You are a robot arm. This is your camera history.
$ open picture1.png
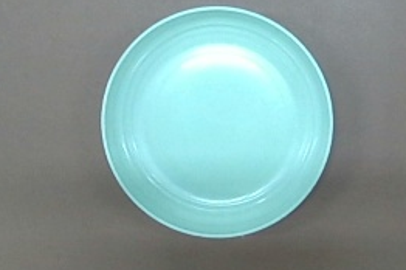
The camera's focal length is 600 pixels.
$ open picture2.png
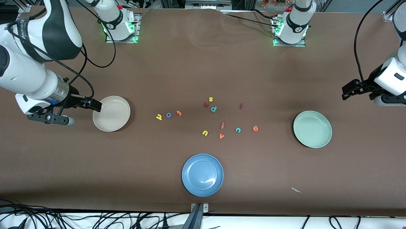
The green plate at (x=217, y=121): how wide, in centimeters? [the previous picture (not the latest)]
19.7
